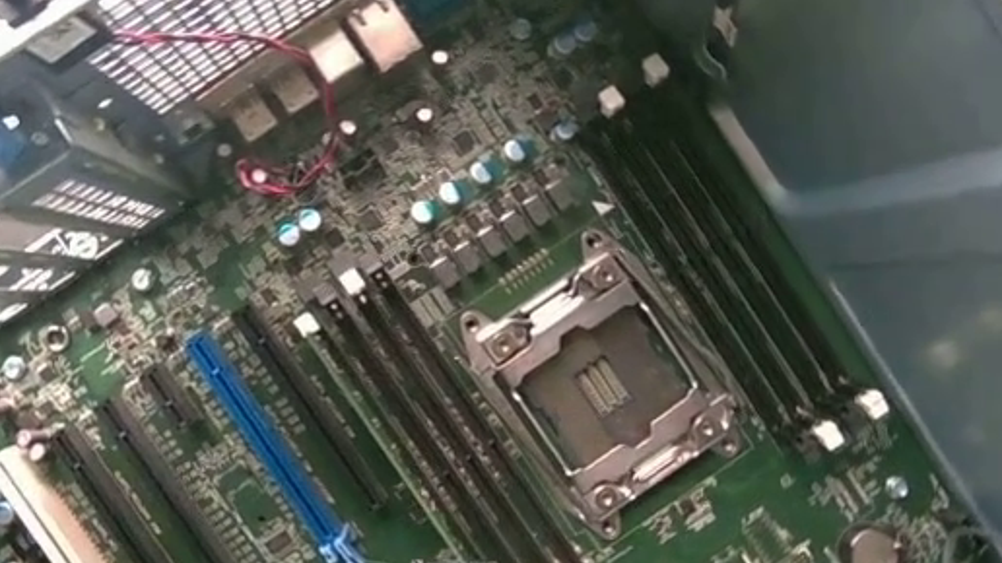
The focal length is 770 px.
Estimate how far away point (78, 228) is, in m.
0.234
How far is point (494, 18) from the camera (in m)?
0.295
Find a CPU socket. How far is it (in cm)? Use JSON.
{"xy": [599, 364], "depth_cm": 29.6}
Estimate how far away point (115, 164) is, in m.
0.212
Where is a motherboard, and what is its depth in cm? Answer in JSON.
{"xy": [533, 344], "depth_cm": 28.8}
